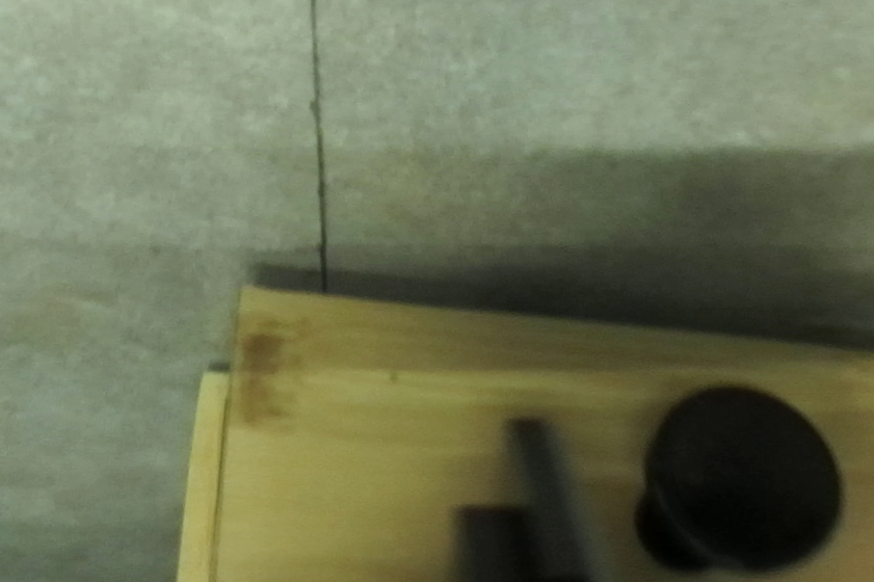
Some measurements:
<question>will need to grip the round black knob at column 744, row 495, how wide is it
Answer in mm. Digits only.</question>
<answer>30</answer>
